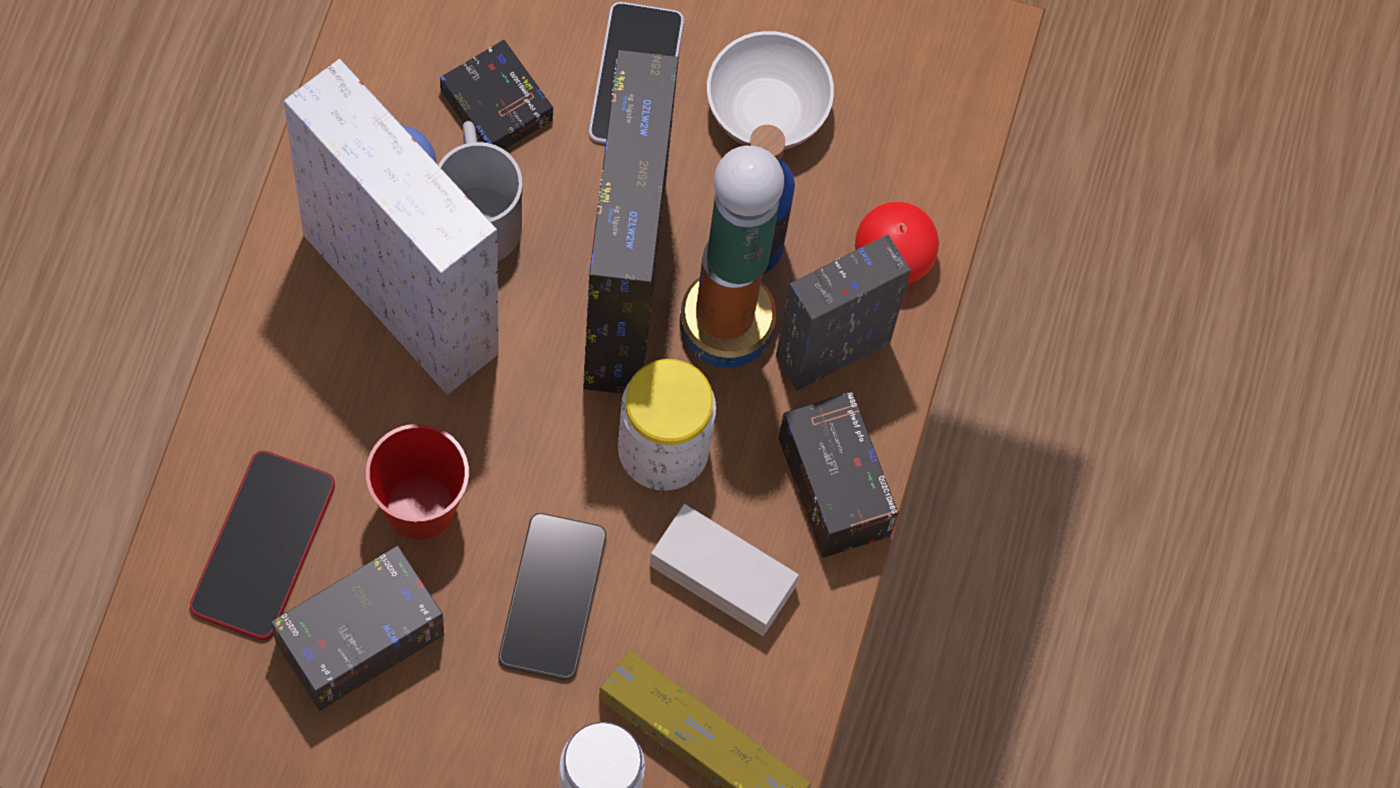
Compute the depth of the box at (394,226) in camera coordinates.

2.9 m.

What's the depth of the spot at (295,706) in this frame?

3.0 m.

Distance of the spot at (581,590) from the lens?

3.0 m.

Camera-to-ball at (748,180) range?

2.8 m.

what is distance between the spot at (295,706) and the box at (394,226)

0.4 m.

